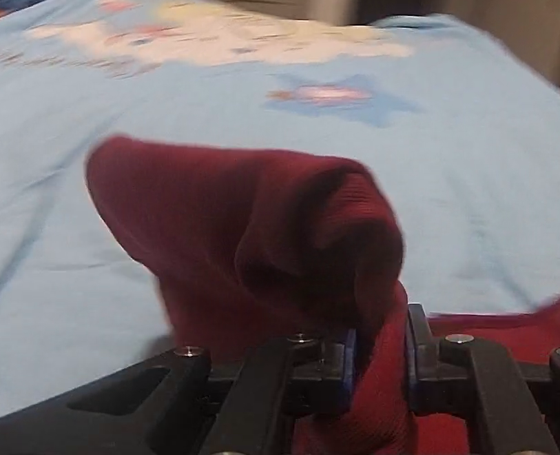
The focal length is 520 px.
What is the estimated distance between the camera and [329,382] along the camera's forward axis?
99 mm

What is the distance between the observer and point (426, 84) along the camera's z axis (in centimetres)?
99.4

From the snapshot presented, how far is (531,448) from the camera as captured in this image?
61mm

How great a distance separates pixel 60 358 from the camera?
0.323 meters

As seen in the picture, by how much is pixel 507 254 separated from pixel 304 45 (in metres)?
0.926

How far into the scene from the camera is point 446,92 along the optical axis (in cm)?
96.1

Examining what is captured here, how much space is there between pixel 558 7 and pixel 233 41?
1.676 m

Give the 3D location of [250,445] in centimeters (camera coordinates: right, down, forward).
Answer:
(-0.5, 3.1, 7.0)

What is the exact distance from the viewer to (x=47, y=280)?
15.32 inches

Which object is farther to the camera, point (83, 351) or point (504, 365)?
point (83, 351)

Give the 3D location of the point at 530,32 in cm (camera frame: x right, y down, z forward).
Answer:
(121.7, -97.3, 222.2)

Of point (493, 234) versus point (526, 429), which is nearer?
point (526, 429)

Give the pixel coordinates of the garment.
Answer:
[278,241]

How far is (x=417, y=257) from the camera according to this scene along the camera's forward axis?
18.67 inches

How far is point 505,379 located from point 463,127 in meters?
0.772

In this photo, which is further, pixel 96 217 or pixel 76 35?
pixel 76 35

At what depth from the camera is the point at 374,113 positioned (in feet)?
2.682

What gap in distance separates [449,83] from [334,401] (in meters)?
1.034
